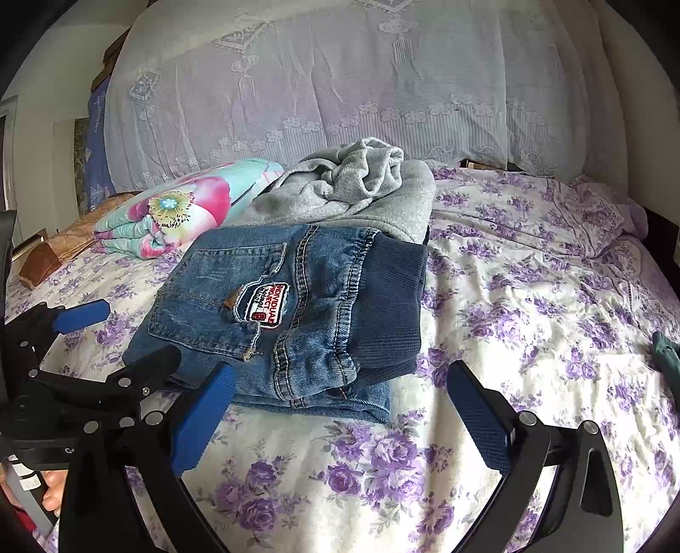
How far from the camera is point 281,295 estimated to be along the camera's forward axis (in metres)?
0.20

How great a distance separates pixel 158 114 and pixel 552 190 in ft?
4.07

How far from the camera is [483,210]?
0.44m

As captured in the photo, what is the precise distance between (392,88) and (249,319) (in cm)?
61.4

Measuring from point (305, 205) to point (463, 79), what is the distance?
20.83 inches

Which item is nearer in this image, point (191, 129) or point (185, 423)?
point (185, 423)

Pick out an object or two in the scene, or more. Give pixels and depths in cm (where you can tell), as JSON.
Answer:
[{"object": "bedsheet", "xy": [531, 298], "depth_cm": 25.7}, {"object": "dark green cloth", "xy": [667, 357]}]

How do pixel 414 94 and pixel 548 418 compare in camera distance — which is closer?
pixel 548 418

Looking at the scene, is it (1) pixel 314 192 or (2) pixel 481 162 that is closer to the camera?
(1) pixel 314 192

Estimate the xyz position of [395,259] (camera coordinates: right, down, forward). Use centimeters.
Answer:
(3.8, -2.2, 18.4)

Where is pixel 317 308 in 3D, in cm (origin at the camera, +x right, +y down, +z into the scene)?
(-1.6, 1.2, 16.4)

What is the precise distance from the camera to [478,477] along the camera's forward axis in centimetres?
10.9

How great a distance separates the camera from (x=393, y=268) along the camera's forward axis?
18.1 centimetres

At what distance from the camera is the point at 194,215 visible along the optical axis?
0.41 meters

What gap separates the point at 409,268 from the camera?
181 millimetres

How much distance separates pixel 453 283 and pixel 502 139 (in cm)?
43.9

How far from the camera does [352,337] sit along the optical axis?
0.14m

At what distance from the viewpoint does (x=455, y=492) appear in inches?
4.09
